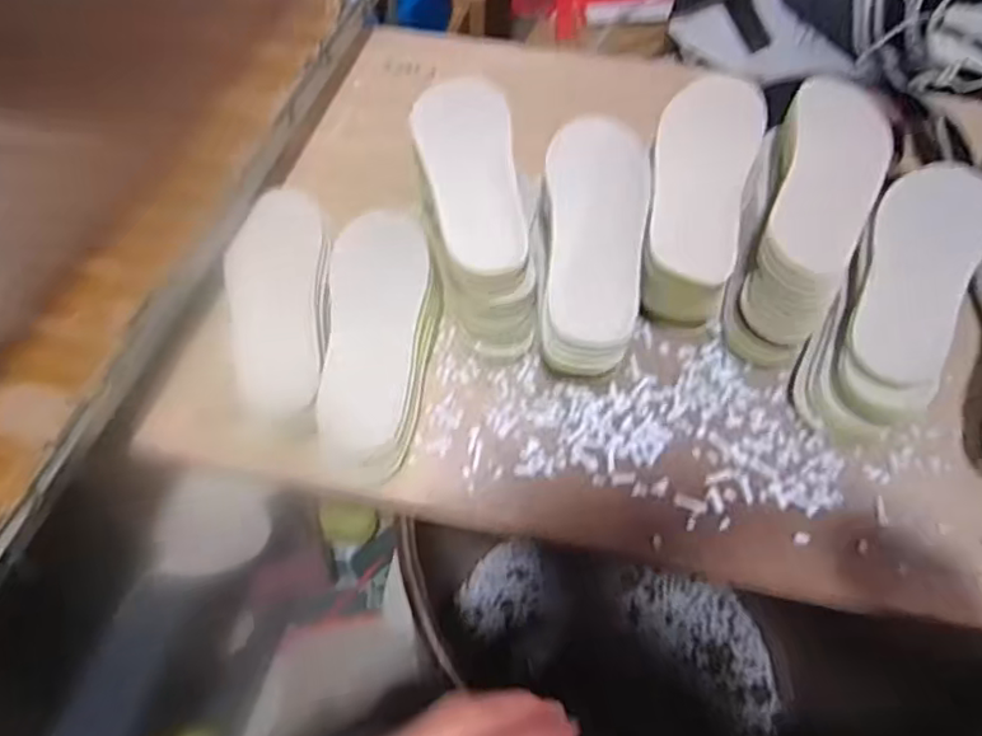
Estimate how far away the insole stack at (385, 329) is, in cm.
62.0
